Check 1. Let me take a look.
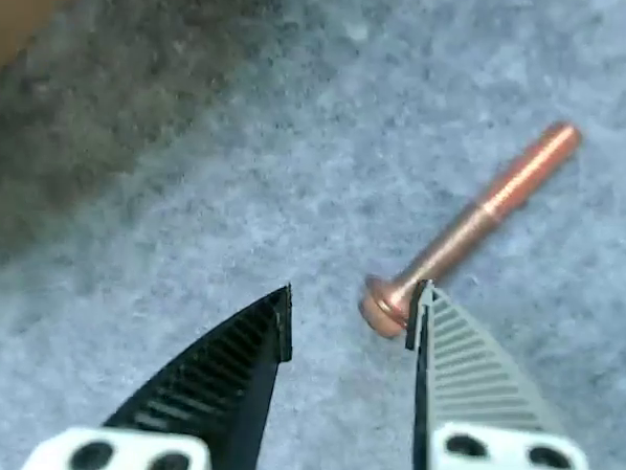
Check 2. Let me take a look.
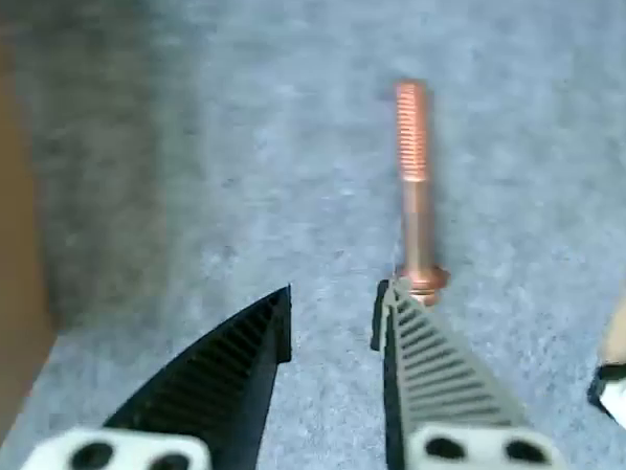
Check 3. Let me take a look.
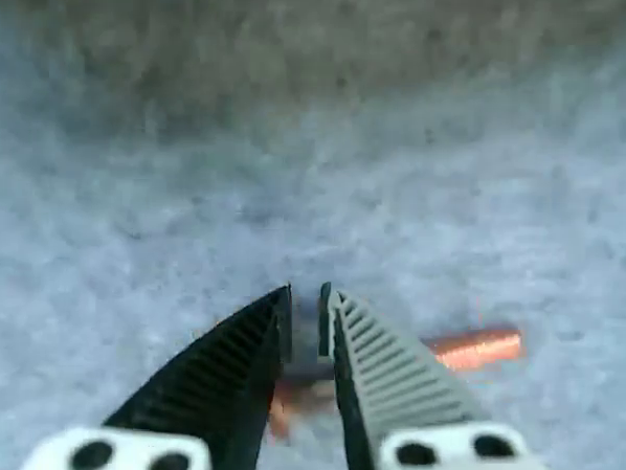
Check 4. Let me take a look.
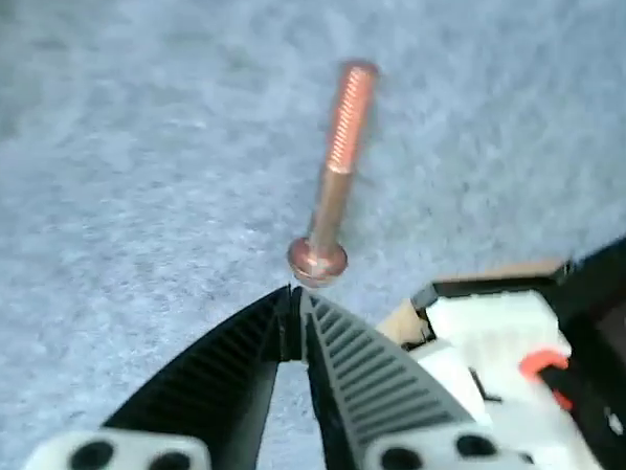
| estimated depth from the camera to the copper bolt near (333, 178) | 137 mm. |
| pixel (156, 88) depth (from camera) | 114 mm. |
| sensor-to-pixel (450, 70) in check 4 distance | 127 mm. |
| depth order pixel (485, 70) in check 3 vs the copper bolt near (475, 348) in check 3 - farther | The copper bolt near (475, 348) in check 3. |
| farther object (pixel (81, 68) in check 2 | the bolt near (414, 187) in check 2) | The bolt near (414, 187) in check 2. |
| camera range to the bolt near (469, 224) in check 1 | 133 mm. |
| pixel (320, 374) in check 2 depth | 189 mm. |
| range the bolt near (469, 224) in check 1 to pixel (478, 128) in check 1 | 27 mm. |
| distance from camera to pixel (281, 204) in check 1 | 134 mm. |
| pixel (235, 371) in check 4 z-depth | 97 mm. |
